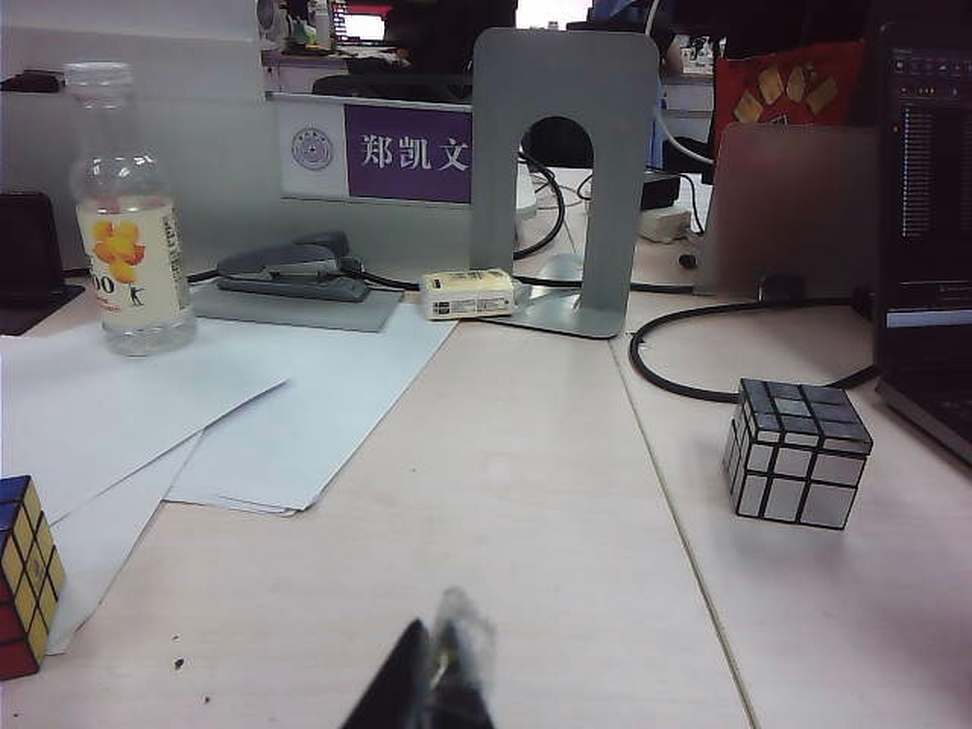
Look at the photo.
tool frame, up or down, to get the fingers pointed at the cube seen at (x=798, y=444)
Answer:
down
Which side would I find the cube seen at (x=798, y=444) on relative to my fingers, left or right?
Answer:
right
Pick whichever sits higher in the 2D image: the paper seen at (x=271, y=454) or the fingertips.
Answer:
the paper seen at (x=271, y=454)
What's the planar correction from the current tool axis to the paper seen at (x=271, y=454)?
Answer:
130 mm to the left, 182 mm down
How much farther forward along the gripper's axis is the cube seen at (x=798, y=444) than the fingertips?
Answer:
223 mm
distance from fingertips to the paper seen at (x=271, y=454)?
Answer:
342 mm
